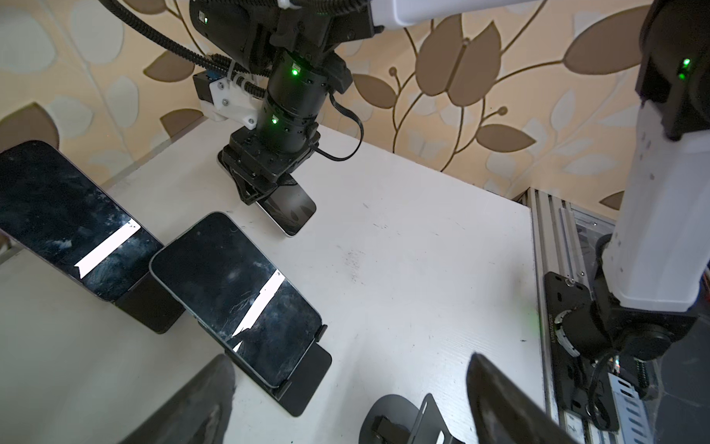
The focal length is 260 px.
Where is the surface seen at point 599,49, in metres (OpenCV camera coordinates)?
(0.386, -0.253, 0.410)

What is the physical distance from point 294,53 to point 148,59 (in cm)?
39.4

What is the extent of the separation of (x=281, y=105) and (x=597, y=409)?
1.655 ft

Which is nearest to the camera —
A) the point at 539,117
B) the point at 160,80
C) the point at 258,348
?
the point at 258,348

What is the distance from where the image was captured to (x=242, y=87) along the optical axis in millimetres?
290

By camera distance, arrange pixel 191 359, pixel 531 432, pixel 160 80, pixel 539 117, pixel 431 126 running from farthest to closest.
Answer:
pixel 431 126
pixel 539 117
pixel 160 80
pixel 191 359
pixel 531 432

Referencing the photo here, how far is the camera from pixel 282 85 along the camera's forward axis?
0.23 meters

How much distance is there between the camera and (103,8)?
36.0 cm

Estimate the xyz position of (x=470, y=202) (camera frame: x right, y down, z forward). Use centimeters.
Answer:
(23.7, -3.8, 53.3)

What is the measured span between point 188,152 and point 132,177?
9.6 centimetres

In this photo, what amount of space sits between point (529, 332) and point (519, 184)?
0.34 metres

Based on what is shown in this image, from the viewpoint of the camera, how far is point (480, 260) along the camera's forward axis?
45.3cm

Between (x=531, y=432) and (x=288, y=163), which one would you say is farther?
(x=288, y=163)

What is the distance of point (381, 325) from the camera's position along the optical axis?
361 mm

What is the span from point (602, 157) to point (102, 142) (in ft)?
2.94

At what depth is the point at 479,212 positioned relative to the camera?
0.52 metres

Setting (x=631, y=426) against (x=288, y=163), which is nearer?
(x=288, y=163)

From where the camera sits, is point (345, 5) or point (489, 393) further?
point (345, 5)

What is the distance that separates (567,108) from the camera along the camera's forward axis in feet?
1.56

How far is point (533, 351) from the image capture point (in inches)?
14.73

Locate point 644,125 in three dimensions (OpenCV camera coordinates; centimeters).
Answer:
(22.0, -6.9, 19.9)

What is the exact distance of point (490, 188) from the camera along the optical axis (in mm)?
634

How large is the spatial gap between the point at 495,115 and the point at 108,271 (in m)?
0.65
